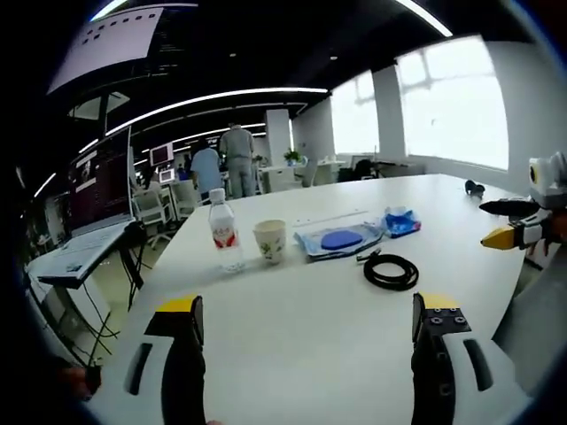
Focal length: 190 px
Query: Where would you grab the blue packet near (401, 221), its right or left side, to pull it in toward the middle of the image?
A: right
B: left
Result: B
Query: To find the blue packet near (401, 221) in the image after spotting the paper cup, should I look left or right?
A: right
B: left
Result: A
